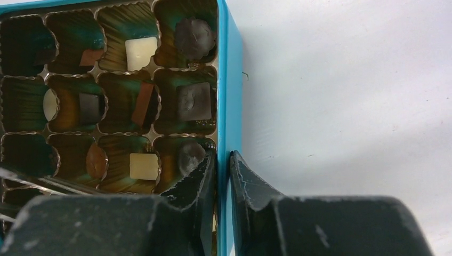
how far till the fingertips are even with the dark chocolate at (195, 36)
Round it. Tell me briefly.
7 centimeters more.
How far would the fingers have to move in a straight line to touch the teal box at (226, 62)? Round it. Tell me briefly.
roughly 6 centimeters
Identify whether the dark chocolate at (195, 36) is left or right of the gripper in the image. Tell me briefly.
The dark chocolate at (195, 36)? left.
